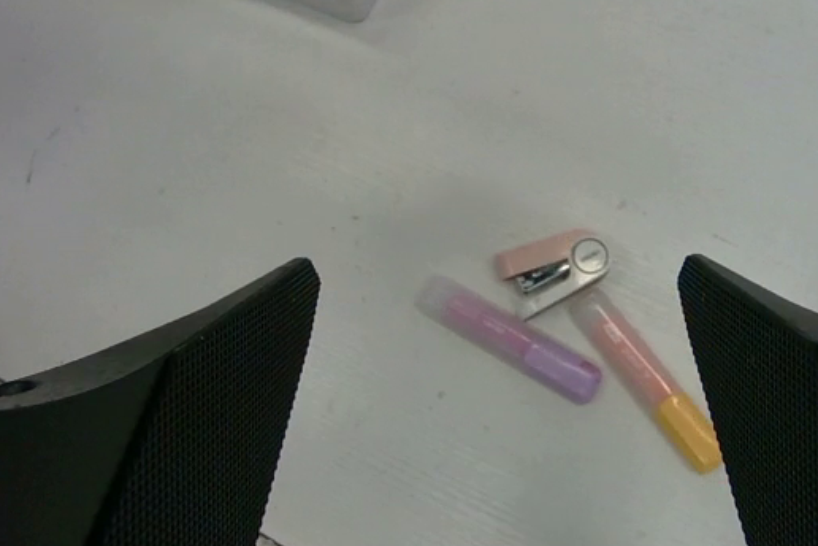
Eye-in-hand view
[INFO] the pink stapler real width: 3.6 cm
[INFO] the purple marker real width: 2.5 cm
[INFO] length (the purple marker): 11.8 cm
